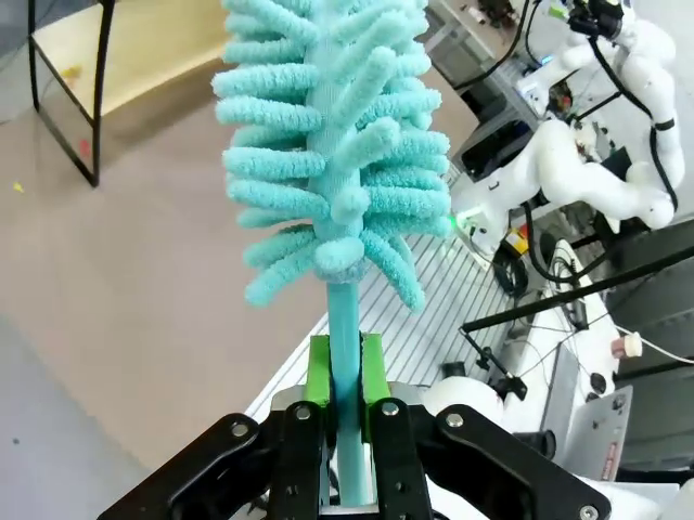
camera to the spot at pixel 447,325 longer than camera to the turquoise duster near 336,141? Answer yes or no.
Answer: Yes
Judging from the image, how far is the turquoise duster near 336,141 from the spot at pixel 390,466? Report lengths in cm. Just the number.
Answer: 7.9
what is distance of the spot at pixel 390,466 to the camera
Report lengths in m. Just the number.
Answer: 0.084
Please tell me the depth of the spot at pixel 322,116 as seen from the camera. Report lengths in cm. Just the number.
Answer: 9.2
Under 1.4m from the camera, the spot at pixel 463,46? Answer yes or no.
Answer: No
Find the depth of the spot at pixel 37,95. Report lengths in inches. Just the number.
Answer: 17.4
